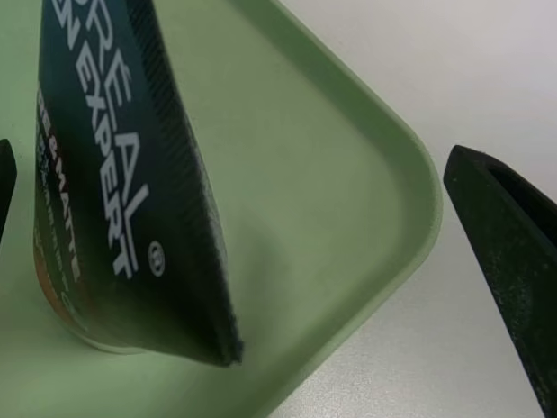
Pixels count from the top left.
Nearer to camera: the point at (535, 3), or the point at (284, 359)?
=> The point at (284, 359)
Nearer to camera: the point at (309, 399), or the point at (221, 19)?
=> The point at (309, 399)
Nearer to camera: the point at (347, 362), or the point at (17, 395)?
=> The point at (17, 395)
